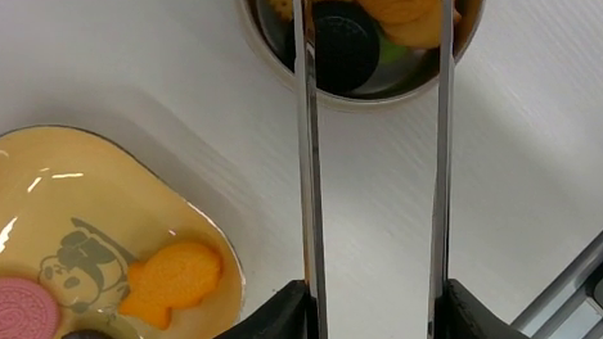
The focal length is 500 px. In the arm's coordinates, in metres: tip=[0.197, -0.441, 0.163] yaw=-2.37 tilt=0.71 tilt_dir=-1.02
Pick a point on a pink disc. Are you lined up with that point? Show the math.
Pink disc: at (8, 317)
Where the gripper would land if lowered straight down: (330, 217)
Offset right in the picture ~ -0.171 m
Offset up in the picture ~ -0.044 m
Picture right, in the arm's axes = (cos(yaw), sin(yaw)) = (cos(-2.37), sin(-2.37)) = (-0.717, -0.697)
Picture up, in the arm's axes = (-sin(yaw), cos(yaw)) = (0.697, -0.717)
Move = offset right * picture right + offset up * picture up = -0.171 * (-0.717, -0.697) + (-0.044) * (0.697, -0.717) = (0.092, 0.151) m
Goal = tip + move = (0.197, -0.441) + (0.092, 0.151) = (0.289, -0.290) m
Distance to move = sqrt(0.092**2 + 0.151**2) = 0.177 m
Lined up (within 0.02 m)? 0.177 >= 0.02, so no
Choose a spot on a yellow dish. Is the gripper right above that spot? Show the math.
Yellow dish: at (57, 208)
Where the gripper would land if lowered straight down: (330, 217)
Offset right in the picture ~ -0.145 m
Offset up in the picture ~ 0.011 m
Picture right, in the arm's axes = (cos(yaw), sin(yaw)) = (cos(-2.37), sin(-2.37)) = (-0.717, -0.697)
Picture up, in the arm's axes = (-sin(yaw), cos(yaw)) = (0.697, -0.717)
Move = offset right * picture right + offset up * picture up = -0.145 * (-0.717, -0.697) + 0.011 * (0.697, -0.717) = (0.112, 0.093) m
Goal = tip + move = (0.197, -0.441) + (0.112, 0.093) = (0.309, -0.348) m
Distance to move = sqrt(0.112**2 + 0.093**2) = 0.146 m
Lined up (within 0.02 m)? 0.146 >= 0.02, so no
